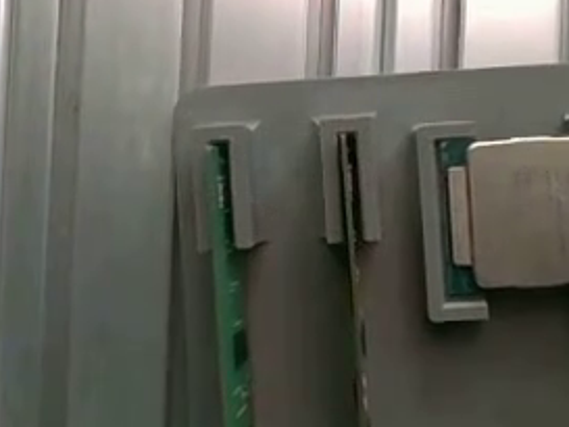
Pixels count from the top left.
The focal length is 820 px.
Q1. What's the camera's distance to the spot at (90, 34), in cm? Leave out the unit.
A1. 26.4

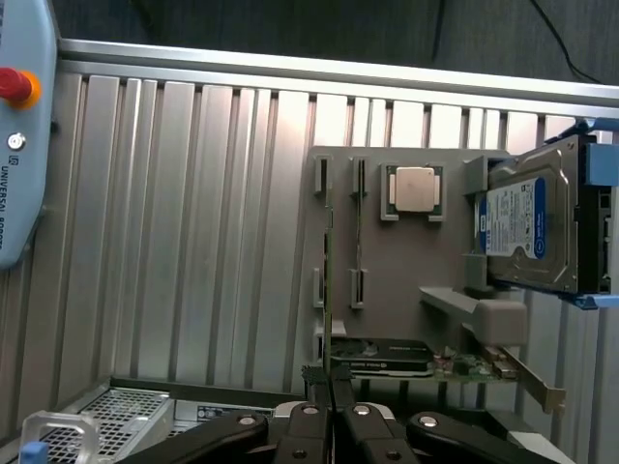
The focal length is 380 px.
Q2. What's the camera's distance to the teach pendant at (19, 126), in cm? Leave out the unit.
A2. 35.8

